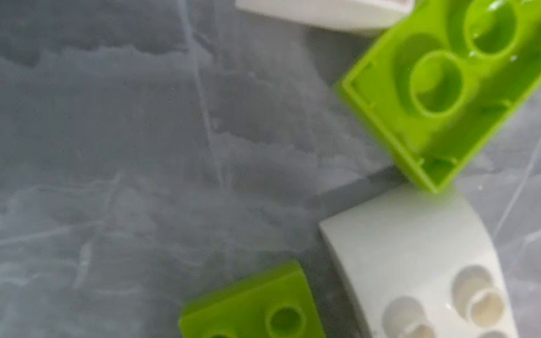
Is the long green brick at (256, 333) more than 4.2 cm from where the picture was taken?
Yes

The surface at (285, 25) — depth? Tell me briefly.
8.9 cm from the camera.

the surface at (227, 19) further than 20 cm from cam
No

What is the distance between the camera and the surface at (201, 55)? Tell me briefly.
Close to 8.8 cm.

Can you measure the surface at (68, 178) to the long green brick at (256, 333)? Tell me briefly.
It's about 5.5 cm.

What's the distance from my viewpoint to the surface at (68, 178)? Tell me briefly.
8.8 cm or so.

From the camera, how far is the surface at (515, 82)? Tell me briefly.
8.4 cm or so.

